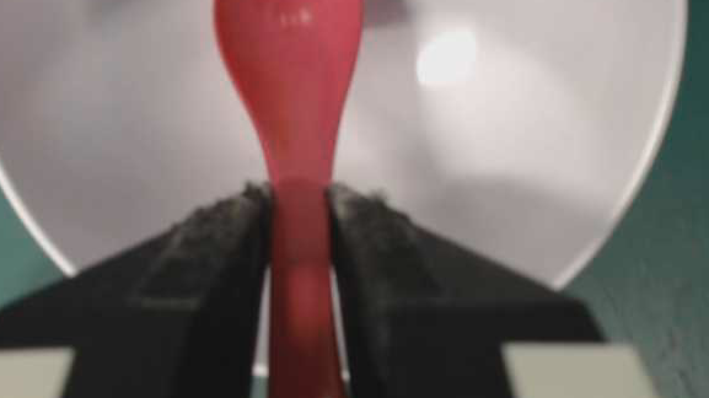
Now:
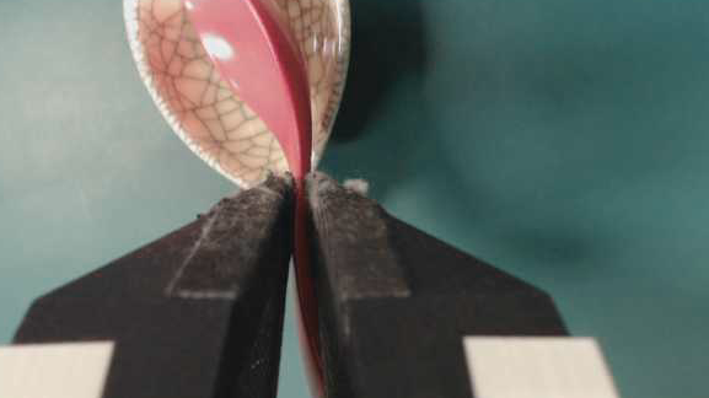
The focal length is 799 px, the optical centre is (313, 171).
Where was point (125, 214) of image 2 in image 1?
out of view
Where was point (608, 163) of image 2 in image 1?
out of view
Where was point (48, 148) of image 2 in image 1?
out of view
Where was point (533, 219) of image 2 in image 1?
out of view
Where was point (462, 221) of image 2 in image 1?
out of view
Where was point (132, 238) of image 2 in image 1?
out of view
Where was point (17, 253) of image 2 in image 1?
out of view
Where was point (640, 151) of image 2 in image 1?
out of view
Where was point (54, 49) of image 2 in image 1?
out of view
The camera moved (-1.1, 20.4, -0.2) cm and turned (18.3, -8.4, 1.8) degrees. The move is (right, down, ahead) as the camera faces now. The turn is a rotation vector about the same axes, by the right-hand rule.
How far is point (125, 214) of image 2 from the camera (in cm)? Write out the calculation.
Same point in image 1: out of view, so can't triangulate
Estimated depth ~ 25.1 cm
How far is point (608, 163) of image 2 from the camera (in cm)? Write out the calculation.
Same point in image 1: out of view, so can't triangulate
Estimated depth ~ 21.0 cm
